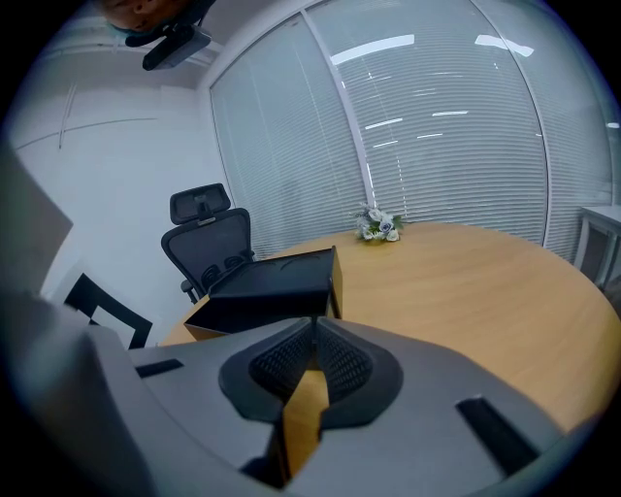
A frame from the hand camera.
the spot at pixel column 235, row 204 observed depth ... 113 centimetres.
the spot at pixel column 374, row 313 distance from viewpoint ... 19 centimetres.
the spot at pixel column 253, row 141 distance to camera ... 84 centimetres.
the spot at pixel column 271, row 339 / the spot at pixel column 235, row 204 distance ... 131 centimetres.
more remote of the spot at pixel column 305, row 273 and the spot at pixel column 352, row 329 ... The spot at pixel column 305, row 273.
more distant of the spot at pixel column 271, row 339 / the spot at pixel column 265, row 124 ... The spot at pixel column 265, row 124.
